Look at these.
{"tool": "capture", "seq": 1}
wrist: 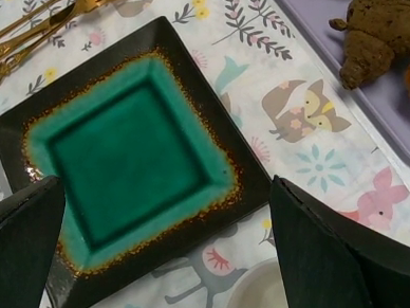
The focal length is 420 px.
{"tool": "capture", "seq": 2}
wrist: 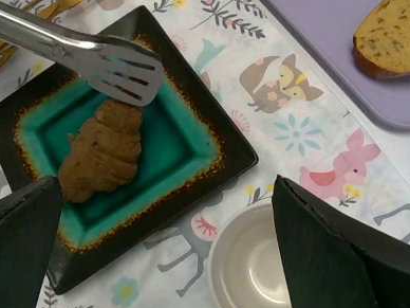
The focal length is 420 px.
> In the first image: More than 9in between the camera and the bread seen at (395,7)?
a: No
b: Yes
b
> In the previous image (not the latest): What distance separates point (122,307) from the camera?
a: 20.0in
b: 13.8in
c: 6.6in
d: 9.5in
b
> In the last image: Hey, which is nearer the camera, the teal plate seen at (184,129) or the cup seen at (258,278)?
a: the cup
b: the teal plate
a
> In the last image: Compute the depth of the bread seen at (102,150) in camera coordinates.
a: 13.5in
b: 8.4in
a
